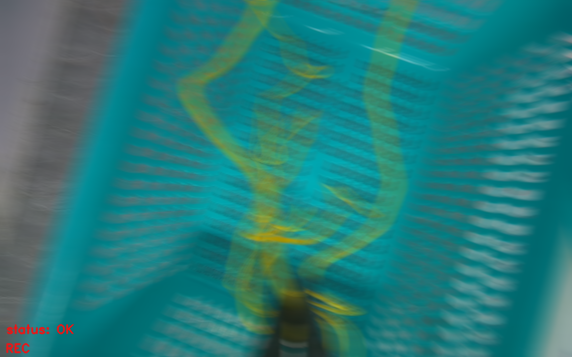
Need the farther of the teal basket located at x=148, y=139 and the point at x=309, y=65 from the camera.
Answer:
point at x=309, y=65
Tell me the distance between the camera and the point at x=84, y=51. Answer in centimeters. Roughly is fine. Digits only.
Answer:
22
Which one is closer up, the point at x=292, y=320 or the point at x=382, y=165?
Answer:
point at x=292, y=320
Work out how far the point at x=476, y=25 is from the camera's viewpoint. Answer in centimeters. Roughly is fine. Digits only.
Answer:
16
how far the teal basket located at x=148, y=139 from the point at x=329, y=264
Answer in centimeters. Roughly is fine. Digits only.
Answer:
19
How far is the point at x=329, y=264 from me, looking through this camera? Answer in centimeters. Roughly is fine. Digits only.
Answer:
20
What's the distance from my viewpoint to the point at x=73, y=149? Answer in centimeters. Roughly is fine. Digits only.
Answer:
22
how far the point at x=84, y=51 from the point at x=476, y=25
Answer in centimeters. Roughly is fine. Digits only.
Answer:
39
